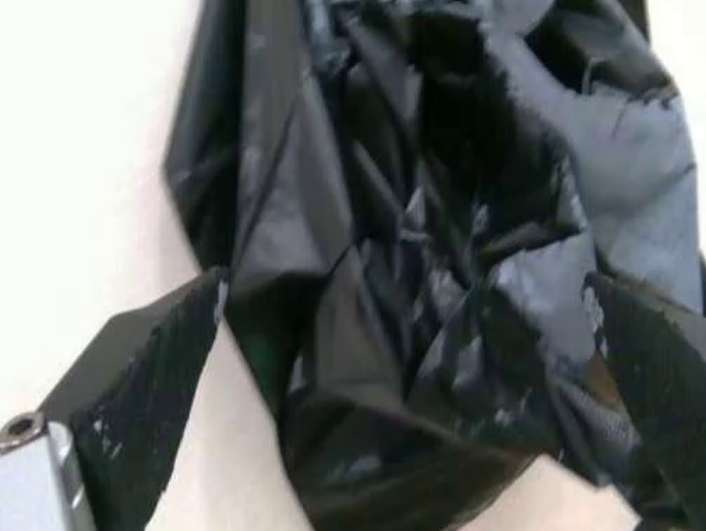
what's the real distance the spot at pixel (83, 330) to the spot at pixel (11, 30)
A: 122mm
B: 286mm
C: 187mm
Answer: A
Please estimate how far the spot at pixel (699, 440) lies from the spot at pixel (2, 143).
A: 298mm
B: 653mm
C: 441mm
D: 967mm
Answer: A
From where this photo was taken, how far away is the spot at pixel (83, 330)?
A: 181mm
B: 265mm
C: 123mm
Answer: B
